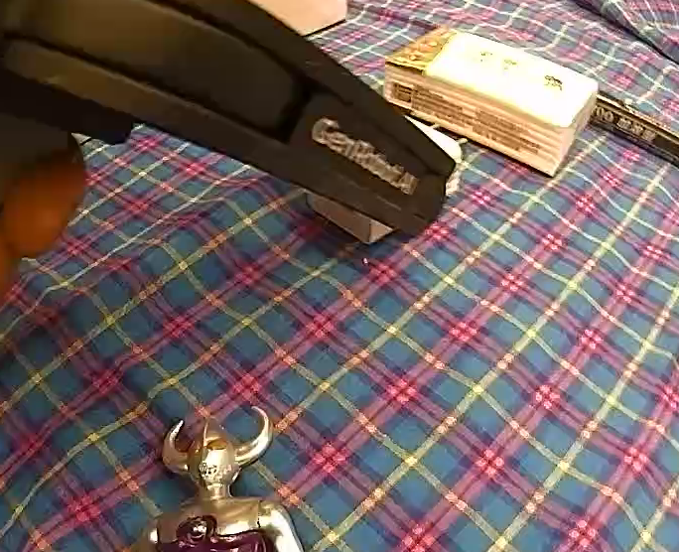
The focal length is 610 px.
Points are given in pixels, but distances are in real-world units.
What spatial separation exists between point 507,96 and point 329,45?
116mm

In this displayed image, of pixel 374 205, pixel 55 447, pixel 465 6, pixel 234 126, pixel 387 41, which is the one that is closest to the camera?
pixel 234 126

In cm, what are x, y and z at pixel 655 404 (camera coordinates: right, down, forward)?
(8.9, 3.0, 15.2)

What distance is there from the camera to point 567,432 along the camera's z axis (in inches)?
5.74

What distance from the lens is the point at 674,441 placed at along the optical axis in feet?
0.470

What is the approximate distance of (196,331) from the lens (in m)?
0.166

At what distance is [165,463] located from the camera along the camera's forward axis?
13.7 cm

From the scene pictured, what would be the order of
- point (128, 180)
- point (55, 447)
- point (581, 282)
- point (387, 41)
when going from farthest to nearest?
point (387, 41) → point (128, 180) → point (581, 282) → point (55, 447)

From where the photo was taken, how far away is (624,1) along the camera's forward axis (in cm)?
35.9

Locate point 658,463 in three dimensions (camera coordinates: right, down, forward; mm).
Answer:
(85, 43, 139)

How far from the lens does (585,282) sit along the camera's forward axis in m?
0.182

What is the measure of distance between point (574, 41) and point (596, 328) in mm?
210

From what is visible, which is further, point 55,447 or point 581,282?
point 581,282

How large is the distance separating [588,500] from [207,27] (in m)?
0.128

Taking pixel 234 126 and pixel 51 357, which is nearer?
pixel 234 126

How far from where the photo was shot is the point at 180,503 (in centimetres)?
13.0

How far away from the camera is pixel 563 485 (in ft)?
0.444

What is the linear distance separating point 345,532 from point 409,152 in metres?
0.083

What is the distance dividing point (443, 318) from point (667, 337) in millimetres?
72

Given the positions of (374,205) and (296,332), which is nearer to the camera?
(374,205)

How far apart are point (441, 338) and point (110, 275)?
0.101 meters

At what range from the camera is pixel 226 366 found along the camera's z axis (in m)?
0.158

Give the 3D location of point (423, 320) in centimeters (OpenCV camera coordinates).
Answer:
(2.3, 1.2, 17.0)
